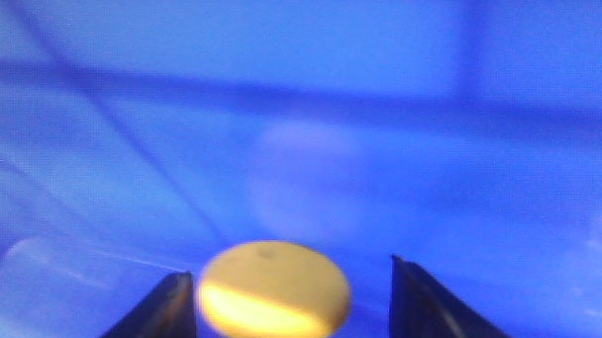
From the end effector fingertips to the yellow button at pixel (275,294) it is 0.2 in.
